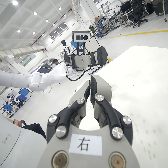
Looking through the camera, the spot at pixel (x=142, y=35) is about 2.22 metres away.
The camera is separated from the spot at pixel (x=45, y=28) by 5.74 metres.
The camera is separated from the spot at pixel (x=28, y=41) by 5.47 metres.
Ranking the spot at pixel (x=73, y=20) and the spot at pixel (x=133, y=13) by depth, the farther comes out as the spot at pixel (x=73, y=20).
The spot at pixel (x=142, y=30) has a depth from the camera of 2.48 metres.
